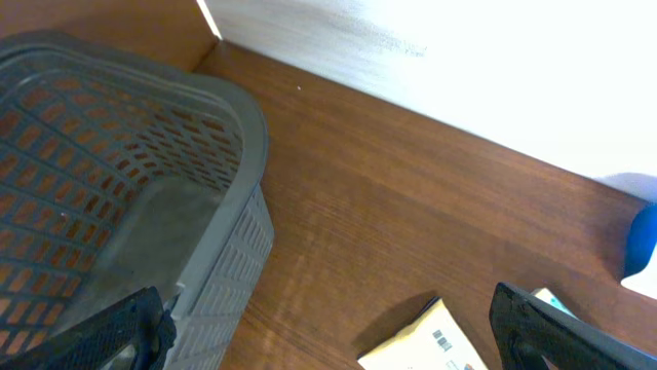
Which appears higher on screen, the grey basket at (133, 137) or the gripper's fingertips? the grey basket at (133, 137)
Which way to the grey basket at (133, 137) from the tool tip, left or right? left
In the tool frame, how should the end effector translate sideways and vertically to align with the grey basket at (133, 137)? 25.8 centimetres left, 6.2 centimetres down
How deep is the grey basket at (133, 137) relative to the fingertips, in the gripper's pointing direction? approximately 34.7 centimetres
